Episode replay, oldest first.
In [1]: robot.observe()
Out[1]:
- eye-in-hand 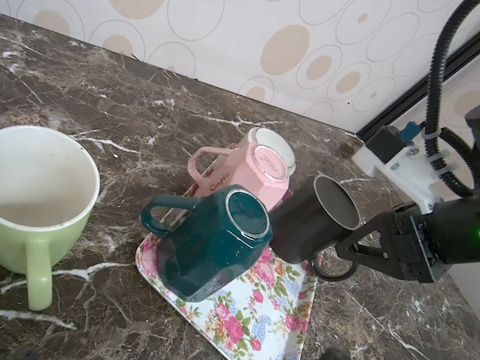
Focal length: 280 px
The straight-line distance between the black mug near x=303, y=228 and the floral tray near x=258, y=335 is 13.5 cm.
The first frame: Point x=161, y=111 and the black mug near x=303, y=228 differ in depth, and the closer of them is the black mug near x=303, y=228.
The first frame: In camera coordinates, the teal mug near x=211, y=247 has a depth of 23.9 cm.
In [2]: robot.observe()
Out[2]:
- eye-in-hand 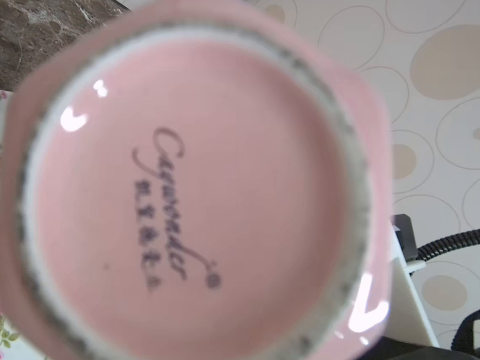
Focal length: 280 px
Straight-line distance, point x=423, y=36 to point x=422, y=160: 18.9 cm.
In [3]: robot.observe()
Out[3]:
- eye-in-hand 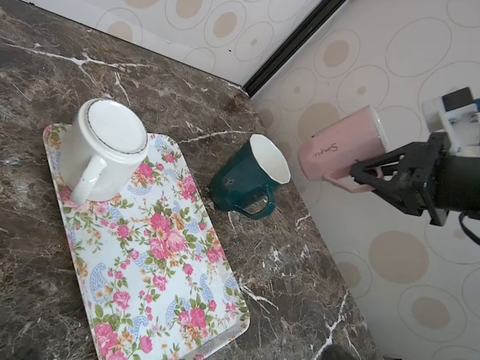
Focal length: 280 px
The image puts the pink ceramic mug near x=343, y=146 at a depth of 42.9 cm.
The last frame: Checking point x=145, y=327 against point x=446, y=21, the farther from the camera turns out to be point x=446, y=21.
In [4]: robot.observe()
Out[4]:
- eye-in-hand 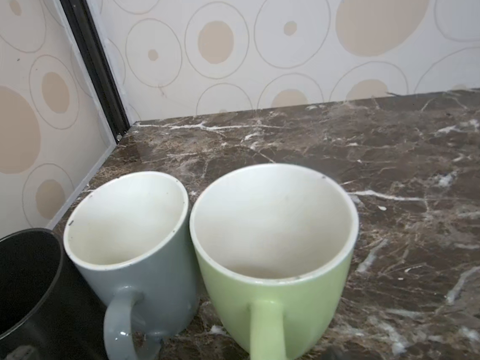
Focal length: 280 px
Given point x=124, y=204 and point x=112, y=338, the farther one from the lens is point x=124, y=204.
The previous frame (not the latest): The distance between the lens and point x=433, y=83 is 66.6 cm.
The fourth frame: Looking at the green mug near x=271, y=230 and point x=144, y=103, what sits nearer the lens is the green mug near x=271, y=230.
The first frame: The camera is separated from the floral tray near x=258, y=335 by 32.6 cm.
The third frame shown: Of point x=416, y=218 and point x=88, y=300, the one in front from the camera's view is point x=88, y=300.
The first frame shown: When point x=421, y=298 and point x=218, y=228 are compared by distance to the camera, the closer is point x=218, y=228.
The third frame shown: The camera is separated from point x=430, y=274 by 65.4 cm.
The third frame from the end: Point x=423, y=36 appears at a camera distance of 56.0 cm.
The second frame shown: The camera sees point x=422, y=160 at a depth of 56.5 cm.
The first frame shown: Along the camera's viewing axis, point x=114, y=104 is 40.0 cm out.
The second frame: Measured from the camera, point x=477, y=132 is 54.2 cm away.
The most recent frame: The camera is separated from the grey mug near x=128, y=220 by 20.1 cm.
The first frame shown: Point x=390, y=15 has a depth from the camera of 68.7 cm.
